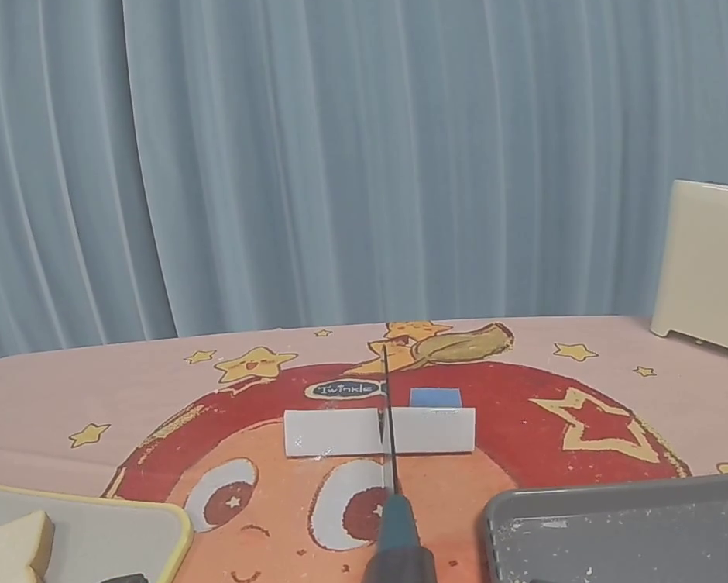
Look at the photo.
Of the two, the dark grey tray at [665, 573] and the white holder at [328, 433], the one nearest the camera is the dark grey tray.
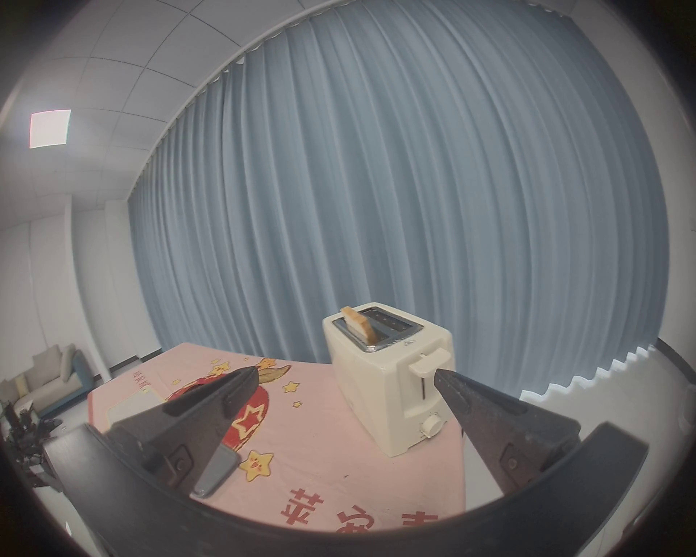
Of the two, the toaster at [392, 378] and the surface at [434, 272], the one nearest the camera is the toaster at [392, 378].
